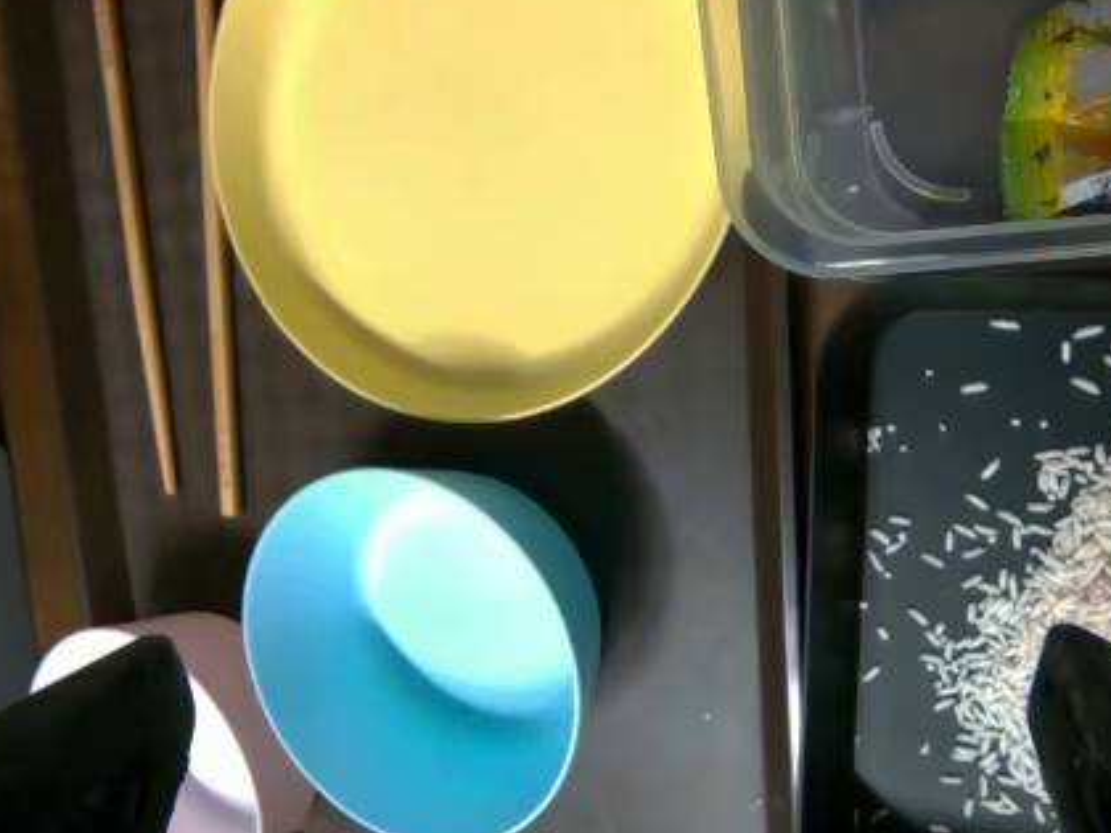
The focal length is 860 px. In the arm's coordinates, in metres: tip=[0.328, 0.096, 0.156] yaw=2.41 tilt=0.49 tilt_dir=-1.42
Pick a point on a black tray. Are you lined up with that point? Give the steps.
Black tray: at (913, 331)
Going straight down, the gripper lands at: (811, 454)
Offset right in the picture ~ 0.026 m
Offset up in the picture ~ 0.035 m
Picture right, in the arm's axes = (cos(yaw), sin(yaw)) = (cos(2.41), sin(2.41)) = (-0.744, 0.668)
Picture up, in the arm's axes = (-sin(yaw), cos(yaw)) = (-0.668, -0.744)
Move = offset right * picture right + offset up * picture up = 0.026 * (-0.744, 0.668) + 0.035 * (-0.668, -0.744) = (-0.043, -0.009) m
Target = tip + move = (0.328, 0.096) + (-0.043, -0.009) = (0.285, 0.087) m
Length of the move = sqrt((-0.043)**2 + (-0.009)**2) = 0.044 m
Lined up (within 0.02 m)? 0.044 >= 0.02, so no
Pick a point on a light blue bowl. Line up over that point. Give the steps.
Light blue bowl: at (421, 614)
Going straight down, the gripper lands at: (811, 454)
Offset right in the picture ~ -0.136 m
Offset up in the picture ~ -0.071 m
Picture right, in the arm's axes = (cos(yaw), sin(yaw)) = (cos(2.41), sin(2.41)) = (-0.744, 0.668)
Picture up, in the arm's axes = (-sin(yaw), cos(yaw)) = (-0.668, -0.744)
Move = offset right * picture right + offset up * picture up = -0.136 * (-0.744, 0.668) + (-0.071) * (-0.668, -0.744) = (0.149, -0.038) m
Target = tip + move = (0.328, 0.096) + (0.149, -0.038) = (0.477, 0.058) m
Length of the move = sqrt(0.149**2 + (-0.038)**2) = 0.154 m
Lined up already (within 0.02 m)? 0.154 >= 0.02, so no
